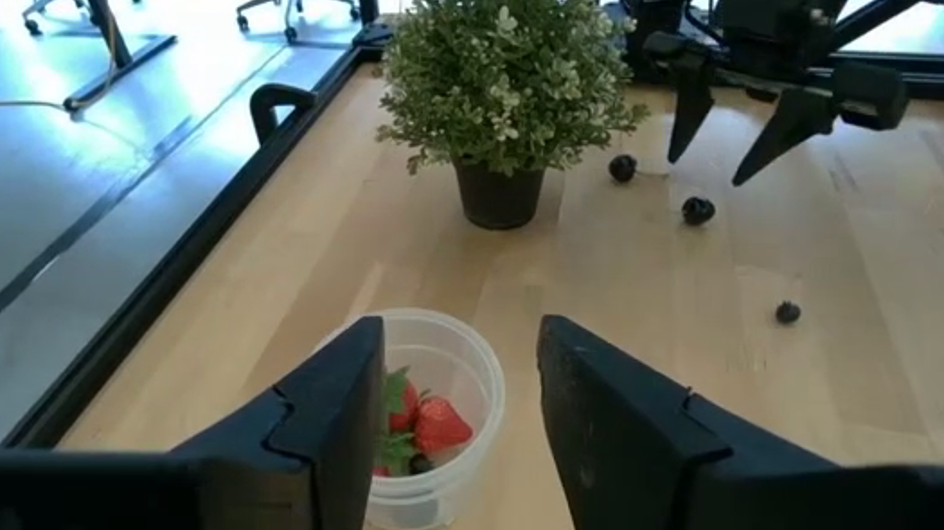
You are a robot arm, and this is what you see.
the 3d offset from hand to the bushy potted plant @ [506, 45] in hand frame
5.0 cm to the right, 4.6 cm up, 30.1 cm forward
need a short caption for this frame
Robot gripper over table with fruit
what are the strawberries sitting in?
They're in the clear plastic container.
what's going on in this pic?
A black gripper is over a light wood table with a clear plastic tub of strawberries, a few small dark round fruits, a potted plant, and another robot gripper at the back.
